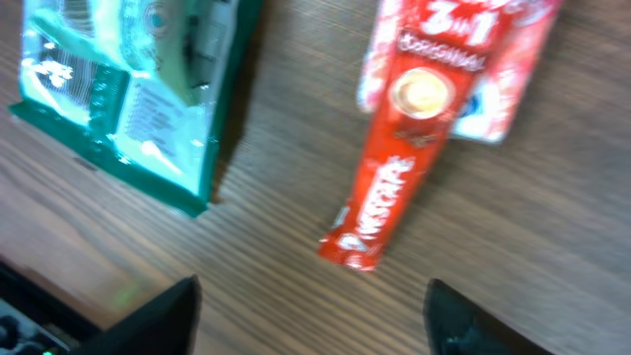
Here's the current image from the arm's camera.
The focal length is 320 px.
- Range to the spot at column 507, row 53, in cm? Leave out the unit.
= 10
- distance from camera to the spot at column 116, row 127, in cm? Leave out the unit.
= 19
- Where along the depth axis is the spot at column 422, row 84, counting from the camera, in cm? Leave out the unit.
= 10
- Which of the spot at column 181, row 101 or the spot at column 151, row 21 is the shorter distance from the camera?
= spot at column 151, row 21
